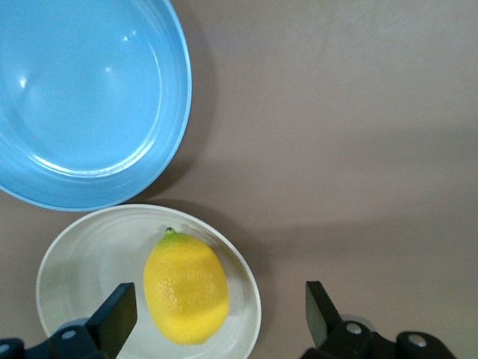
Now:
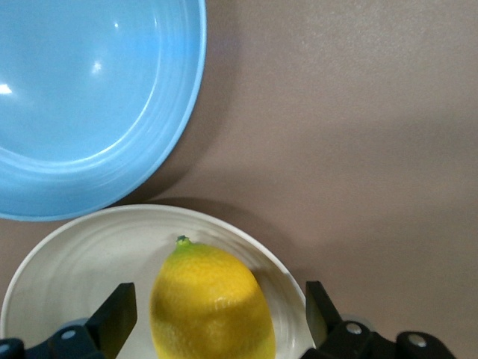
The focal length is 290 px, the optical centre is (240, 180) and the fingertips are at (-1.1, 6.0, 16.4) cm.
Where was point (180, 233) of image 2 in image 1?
[168, 225]
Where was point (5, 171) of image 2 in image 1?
[45, 174]
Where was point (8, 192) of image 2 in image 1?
[48, 190]
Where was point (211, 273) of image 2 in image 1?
[187, 254]
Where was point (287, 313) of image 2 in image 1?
[243, 288]
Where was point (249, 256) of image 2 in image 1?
[217, 244]
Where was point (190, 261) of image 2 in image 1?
[173, 245]
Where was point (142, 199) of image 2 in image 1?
[145, 198]
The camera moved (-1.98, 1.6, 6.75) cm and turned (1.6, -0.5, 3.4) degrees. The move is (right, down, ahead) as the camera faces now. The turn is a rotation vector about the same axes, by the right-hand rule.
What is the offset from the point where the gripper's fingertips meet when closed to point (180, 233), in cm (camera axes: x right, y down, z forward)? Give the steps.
In image 1: (168, 225)
Lens distortion: small
Without the rotation = (168, 225) rotated by (-1.6, 0.5, -3.4) degrees = (173, 237)
Shift in x = 173 - 180 = -7 px, too small to triangulate
Depth ≈ 17.5 cm
Right of the camera = (x - centre x) × depth / focal length = (180 - 240) × 17.5 / 290 = -3.6 cm
Down from the camera = (y - centre y) × depth / focal length = (233 - 180) × 17.5 / 290 = 3.2 cm
From the fingertips = (right, down, depth) - fingertips = (-3.6, 3.2, 17.5) - (-1.1, 6.0, 16.4) = (-2.5, -2.8, 1.1) cm
Between the fingers? no
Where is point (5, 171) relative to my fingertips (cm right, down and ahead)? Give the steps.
In image 1: (45, 174)
Lens distortion: small
Without the rotation = (45, 174) rotated by (-1.6, 0.5, -3.4) degrees = (49, 194)
Shift in x = 49 - 5 = 44 px
Pixels from centre = 49 - 240 = -191 px
Depth = (focal length × move right - pixels from centre × move ahead) / shift = (290 × (-1.98) - (-191) × 6.75) / 44 = (-574.2 - (-1289.25)) / 44 = 715.05 / 44 = 16.3 cm
Right of the camera ≈ -13.4 cm
Down from the camera ≈ -0.5 cm
From the fingertips = (right, down, depth) - fingertips = (-13.4, -0.5, 16.3) - (-1.1, 6.0, 16.4) = (-12.3, -6.5, -0.1) cm
Between the fingers? no
